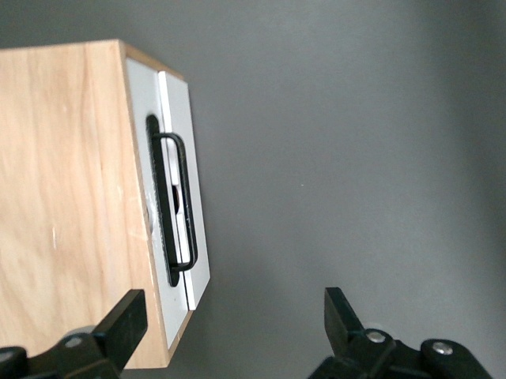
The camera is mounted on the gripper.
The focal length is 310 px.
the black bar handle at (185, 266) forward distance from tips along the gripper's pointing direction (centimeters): 20.2
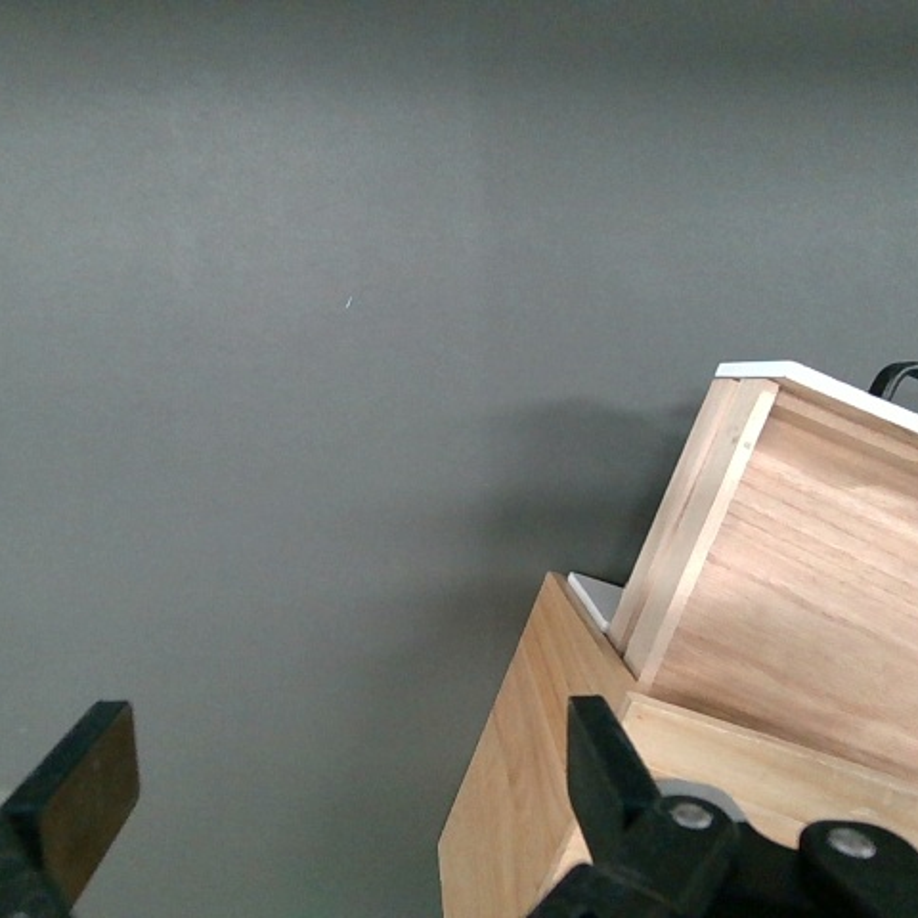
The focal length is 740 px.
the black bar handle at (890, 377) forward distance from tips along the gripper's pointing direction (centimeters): 26.1
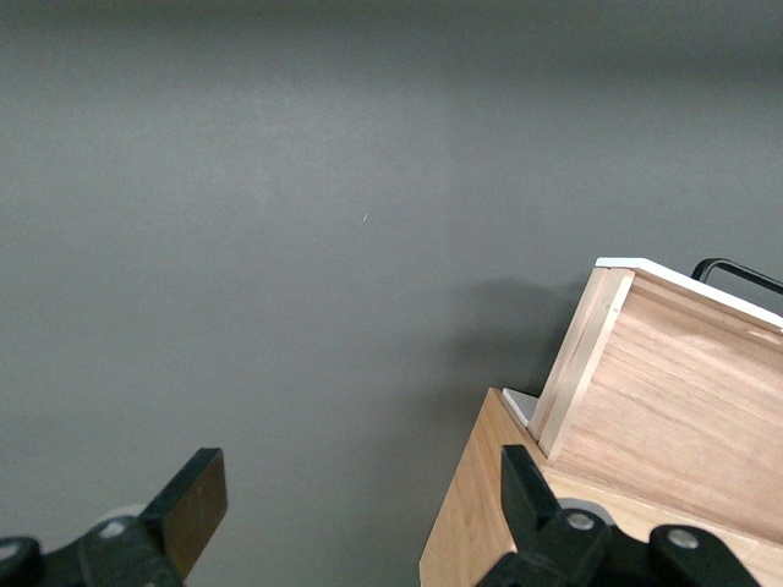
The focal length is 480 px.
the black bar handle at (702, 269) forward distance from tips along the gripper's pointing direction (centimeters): 26.3
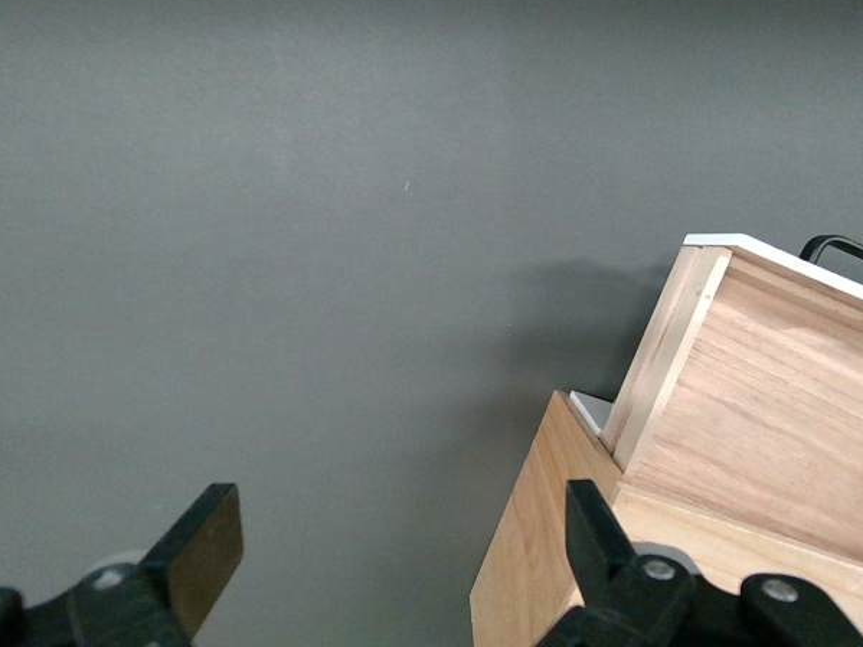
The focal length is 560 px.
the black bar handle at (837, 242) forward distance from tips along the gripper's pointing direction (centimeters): 26.1
